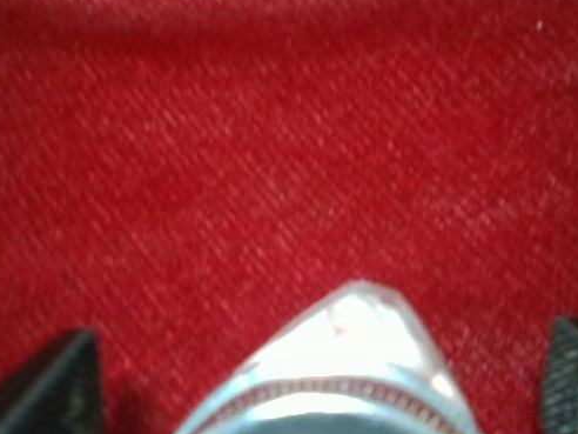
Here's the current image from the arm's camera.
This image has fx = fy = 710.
**Question:** Estimate depth: the spot at (241, 215).
A) 8.8 in B) 14.5 in C) 23.8 in D) 5.4 in
**Answer:** D) 5.4 in

**Question:** please estimate depth for the spot at (214, 2)
A) 2.6 in B) 24.7 in C) 11.6 in D) 5.5 in
**Answer:** D) 5.5 in

**Question:** From the camera's point of view, is the spot at (174, 244) more than 3 in away?
A) Yes B) No
**Answer:** A) Yes

